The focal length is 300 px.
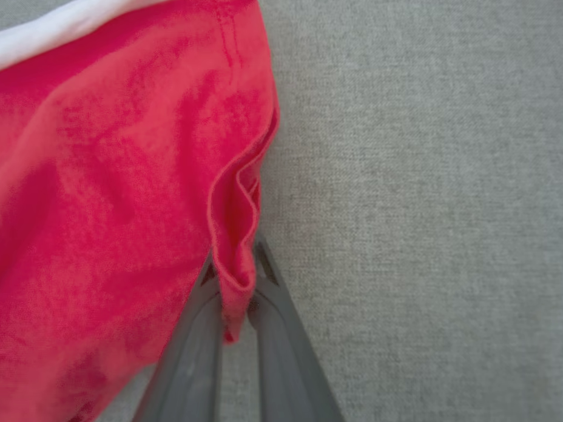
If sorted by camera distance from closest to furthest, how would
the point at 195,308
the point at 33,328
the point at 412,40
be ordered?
1. the point at 195,308
2. the point at 33,328
3. the point at 412,40

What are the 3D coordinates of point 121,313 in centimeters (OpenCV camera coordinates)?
(-5.1, 3.3, 9.1)

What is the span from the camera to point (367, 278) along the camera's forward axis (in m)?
0.096

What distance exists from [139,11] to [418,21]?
0.109 meters

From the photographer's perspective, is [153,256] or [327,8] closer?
[153,256]

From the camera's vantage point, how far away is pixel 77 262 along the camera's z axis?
94 millimetres

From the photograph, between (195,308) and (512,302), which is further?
(512,302)

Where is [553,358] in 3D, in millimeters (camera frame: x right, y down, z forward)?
(81, 44, 93)

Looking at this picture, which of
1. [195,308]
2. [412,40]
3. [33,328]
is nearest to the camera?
[195,308]

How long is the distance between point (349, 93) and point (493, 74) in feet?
0.169

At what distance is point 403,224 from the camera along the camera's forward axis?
0.326ft

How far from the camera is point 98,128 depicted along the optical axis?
102mm

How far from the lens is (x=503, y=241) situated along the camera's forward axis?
0.325 feet

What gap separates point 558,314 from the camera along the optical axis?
9.5 centimetres

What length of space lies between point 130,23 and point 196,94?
0.043 m

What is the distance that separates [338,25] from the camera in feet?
0.382

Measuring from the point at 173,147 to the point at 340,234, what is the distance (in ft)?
0.209

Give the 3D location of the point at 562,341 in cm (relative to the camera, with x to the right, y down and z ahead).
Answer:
(8.4, 3.9, 9.4)

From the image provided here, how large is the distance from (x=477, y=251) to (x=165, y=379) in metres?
0.095

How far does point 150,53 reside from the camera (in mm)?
108

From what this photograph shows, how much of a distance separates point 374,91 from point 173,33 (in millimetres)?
80

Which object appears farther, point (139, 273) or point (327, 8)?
point (327, 8)

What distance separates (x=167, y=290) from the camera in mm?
93
